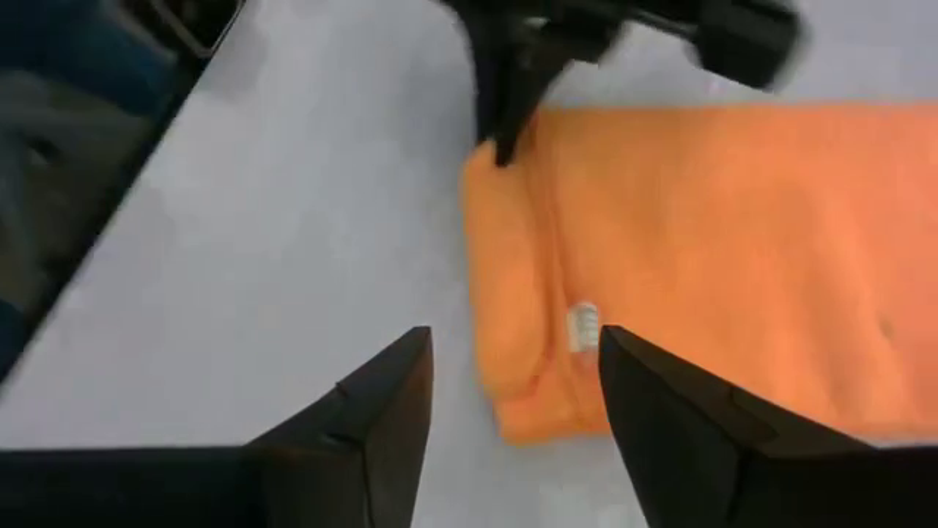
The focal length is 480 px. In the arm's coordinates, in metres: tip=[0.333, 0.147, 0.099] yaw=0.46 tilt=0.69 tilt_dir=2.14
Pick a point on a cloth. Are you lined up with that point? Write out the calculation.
Cloth: pixel (730, 222)
Spot straight below the gripper: (517, 384)
Error right in the image ~ 0.104 m
Error up in the image ~ 0.076 m
Image right, in the arm's axes = (cos(yaw), sin(yaw)) = (cos(0.46), sin(0.46)) = (0.896, 0.444)
Image up, in the arm's axes = (-sin(yaw), cos(yaw)) = (-0.444, 0.896)
Move = error right * image right + error up * image up = 0.104 * (0.896, 0.444) + 0.076 * (-0.444, 0.896) = (0.059, 0.114) m
Target = tip + move = (0.333, 0.147) + (0.059, 0.114) = (0.392, 0.261) m
Distance to move = sqrt(0.059**2 + 0.114**2) = 0.128 m
Lined up (within 0.02 m)? 0.128 >= 0.02, so no
